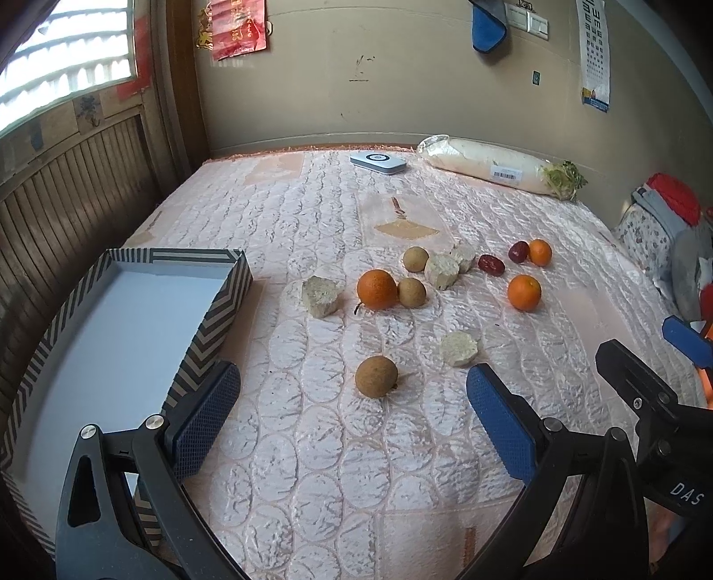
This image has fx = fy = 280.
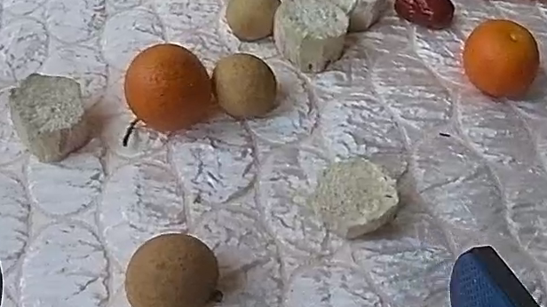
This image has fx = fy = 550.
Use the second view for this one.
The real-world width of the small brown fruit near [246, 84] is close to 0.9in.
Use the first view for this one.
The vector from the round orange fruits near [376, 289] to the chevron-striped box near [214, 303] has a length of 4.8in.
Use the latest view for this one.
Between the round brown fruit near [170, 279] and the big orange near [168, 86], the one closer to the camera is the round brown fruit.
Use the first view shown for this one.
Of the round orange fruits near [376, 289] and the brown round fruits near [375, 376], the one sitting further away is the round orange fruits.
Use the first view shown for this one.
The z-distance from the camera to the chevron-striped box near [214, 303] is 7.1in.
